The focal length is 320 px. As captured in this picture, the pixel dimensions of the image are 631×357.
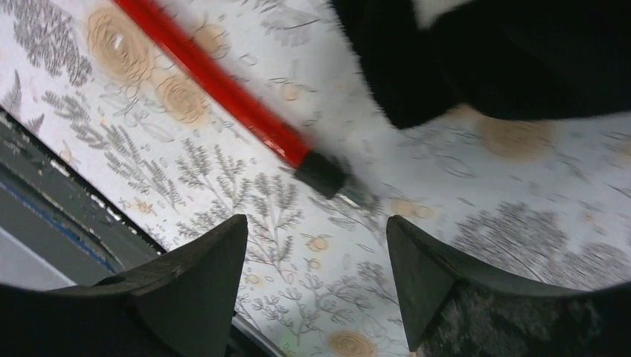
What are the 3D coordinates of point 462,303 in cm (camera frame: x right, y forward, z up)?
(3.2, 7.1, -2.7)

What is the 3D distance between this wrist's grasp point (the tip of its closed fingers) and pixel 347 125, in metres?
0.05

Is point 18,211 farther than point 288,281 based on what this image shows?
Yes

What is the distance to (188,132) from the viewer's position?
0.628 ft

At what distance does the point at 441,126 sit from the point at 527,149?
0.136 feet

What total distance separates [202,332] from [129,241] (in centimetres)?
20.1

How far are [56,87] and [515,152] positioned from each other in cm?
26.5

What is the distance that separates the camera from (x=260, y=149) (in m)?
0.19

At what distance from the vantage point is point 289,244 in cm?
21.8

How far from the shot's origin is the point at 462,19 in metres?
0.10

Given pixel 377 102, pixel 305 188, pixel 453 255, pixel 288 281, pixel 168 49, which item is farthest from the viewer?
pixel 288 281

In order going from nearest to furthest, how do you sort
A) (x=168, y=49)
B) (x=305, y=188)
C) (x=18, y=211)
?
(x=168, y=49) < (x=305, y=188) < (x=18, y=211)

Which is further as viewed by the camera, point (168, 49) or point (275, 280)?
point (275, 280)

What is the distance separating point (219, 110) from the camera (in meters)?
0.18

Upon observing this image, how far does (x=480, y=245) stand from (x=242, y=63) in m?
0.16

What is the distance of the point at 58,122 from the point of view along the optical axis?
8.33 inches

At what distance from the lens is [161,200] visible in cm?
22.6

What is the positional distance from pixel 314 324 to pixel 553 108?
218 millimetres

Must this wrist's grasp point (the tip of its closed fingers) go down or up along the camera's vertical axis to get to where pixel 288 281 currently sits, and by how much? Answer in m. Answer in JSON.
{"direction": "down", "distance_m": 0.055}

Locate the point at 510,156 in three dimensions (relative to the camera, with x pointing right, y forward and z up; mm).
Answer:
(93, 155, 12)

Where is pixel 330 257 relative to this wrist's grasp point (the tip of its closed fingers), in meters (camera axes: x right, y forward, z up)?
(0.009, 0.066, -0.032)

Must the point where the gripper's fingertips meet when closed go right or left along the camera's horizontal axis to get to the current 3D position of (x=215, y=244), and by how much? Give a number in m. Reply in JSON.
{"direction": "left", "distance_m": 0.033}

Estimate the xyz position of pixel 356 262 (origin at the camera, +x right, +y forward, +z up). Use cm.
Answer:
(2.5, 21.2, -5.3)

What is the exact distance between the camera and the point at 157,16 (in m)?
0.16

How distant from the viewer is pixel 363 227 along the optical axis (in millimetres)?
196
